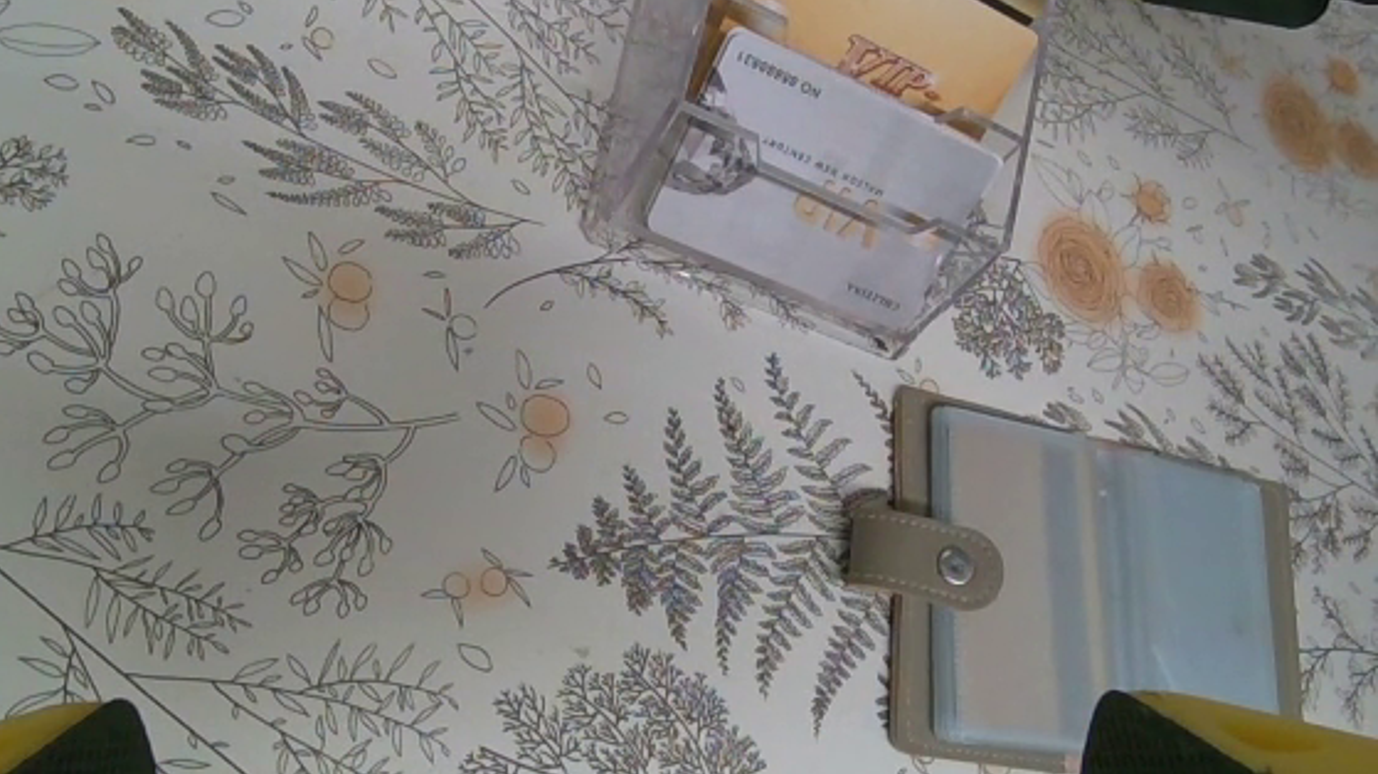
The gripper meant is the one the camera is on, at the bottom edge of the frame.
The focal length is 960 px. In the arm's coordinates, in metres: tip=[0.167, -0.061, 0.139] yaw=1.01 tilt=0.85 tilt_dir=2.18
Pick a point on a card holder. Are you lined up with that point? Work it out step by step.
Card holder: pixel (1095, 575)
Going straight down, the gripper lands at: (372, 720)
Offset right in the image ~ 0.210 m
Offset up in the image ~ 0.036 m
Image right, in the arm's axes = (cos(yaw), sin(yaw)) = (cos(1.01), sin(1.01)) = (0.532, 0.847)
Image up, in the arm's axes = (-sin(yaw), cos(yaw)) = (-0.847, 0.532)
Move = offset right * image right + offset up * image up = 0.210 * (0.532, 0.847) + 0.036 * (-0.847, 0.532) = (0.081, 0.197) m
Goal = tip + move = (0.167, -0.061) + (0.081, 0.197) = (0.248, 0.136) m
Distance to move = sqrt(0.081**2 + 0.197**2) = 0.213 m
Lined up (within 0.02 m)? 0.213 >= 0.02, so no
